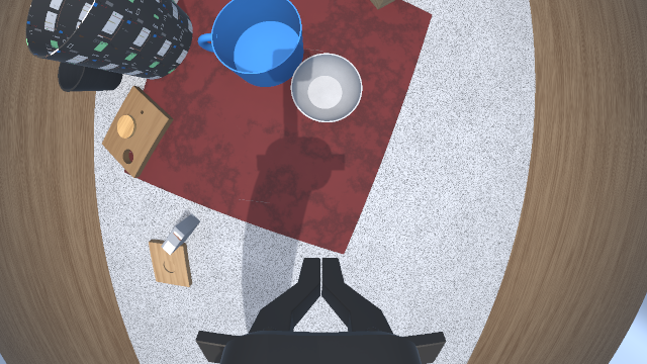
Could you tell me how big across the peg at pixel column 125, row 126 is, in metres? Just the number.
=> 0.03
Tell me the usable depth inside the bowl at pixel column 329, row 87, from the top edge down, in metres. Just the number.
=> 0.04
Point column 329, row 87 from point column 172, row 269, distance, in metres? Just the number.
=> 0.36
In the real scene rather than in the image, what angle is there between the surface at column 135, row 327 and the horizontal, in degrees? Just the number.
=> 0
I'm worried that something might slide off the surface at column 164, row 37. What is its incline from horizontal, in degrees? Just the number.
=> 88
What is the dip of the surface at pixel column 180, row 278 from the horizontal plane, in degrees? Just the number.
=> 0
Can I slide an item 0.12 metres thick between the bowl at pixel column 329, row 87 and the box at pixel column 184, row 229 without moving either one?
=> Yes
